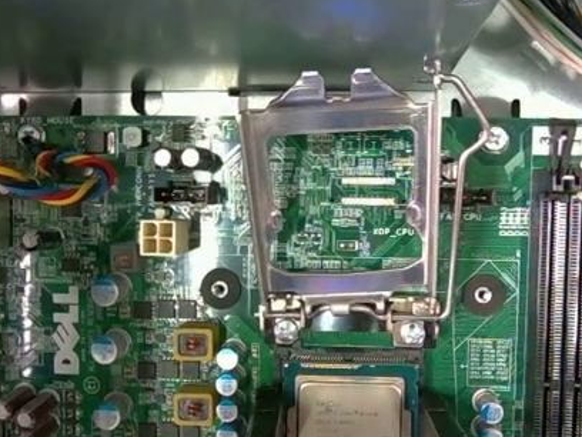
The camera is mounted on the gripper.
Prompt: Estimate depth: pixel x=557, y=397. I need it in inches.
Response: 5.9 inches

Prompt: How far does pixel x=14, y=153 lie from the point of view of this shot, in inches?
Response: 6.7 inches

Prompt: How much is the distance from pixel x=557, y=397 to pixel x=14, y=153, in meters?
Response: 0.170 meters

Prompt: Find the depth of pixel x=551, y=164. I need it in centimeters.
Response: 14.7 centimeters

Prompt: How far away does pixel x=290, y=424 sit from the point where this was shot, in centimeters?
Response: 15.3 centimeters

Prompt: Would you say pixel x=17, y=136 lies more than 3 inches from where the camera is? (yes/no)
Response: yes

